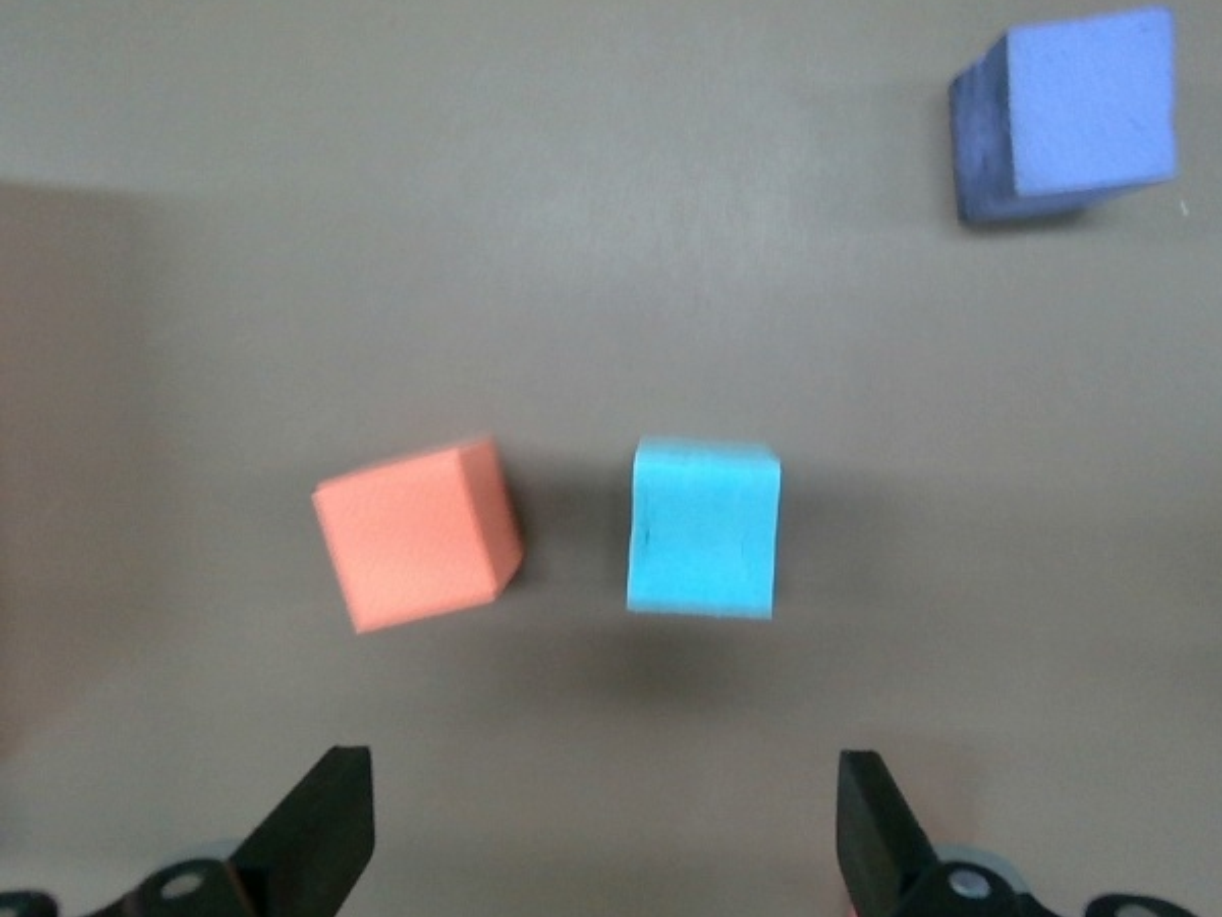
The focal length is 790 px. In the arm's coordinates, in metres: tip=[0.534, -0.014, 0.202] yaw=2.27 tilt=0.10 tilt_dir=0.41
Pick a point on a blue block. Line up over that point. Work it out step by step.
Blue block: at (703, 526)
Going straight down, the gripper lands at: (642, 560)
Error right in the image ≈ 0.024 m
Error up in the image ≈ 0.013 m
Image right, in the arm's axes = (cos(yaw), sin(yaw)) = (cos(2.27), sin(2.27)) = (-0.644, 0.765)
Image up, in the arm's axes = (-sin(yaw), cos(yaw)) = (-0.765, -0.644)
Move = error right · image right + error up · image up = 0.024 · (-0.644, 0.765) + 0.013 · (-0.765, -0.644) = (-0.025, 0.010) m
Goal = tip + move = (0.534, -0.014) + (-0.025, 0.010) = (0.509, -0.004) m
Distance to move = √((-0.025)² + 0.010²) = 0.027 m
Lined up before moving (within 0.02 m)? 0.027 ≥ 0.02, so no
